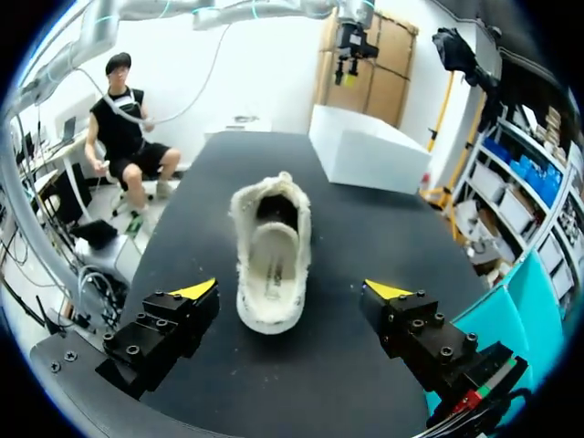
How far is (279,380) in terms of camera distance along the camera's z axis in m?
0.15

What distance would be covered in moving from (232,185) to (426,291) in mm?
433

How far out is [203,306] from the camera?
0.08 meters

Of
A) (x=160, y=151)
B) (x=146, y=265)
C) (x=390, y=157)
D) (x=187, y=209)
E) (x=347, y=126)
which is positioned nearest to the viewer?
(x=146, y=265)

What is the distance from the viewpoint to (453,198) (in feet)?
5.64

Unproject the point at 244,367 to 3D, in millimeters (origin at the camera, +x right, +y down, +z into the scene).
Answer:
(-50, 157, 151)

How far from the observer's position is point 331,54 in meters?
1.03

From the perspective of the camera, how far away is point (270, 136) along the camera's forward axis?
0.69 metres

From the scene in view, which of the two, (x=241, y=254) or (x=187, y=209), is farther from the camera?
(x=187, y=209)

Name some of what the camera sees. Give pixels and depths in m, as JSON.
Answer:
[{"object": "shoe", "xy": [271, 261], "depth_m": 0.236}, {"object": "white shoebox", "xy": [374, 154], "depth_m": 0.424}]

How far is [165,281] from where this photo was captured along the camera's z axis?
210 millimetres

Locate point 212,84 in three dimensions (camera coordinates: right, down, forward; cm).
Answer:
(-65.0, -107.3, 120.3)

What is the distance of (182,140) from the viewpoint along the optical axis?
4.851 ft

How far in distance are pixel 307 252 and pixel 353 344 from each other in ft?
0.42

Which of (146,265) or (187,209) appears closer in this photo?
(146,265)

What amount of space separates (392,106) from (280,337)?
1.78 metres

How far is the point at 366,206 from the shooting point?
1.358ft

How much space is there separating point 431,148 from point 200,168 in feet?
5.13
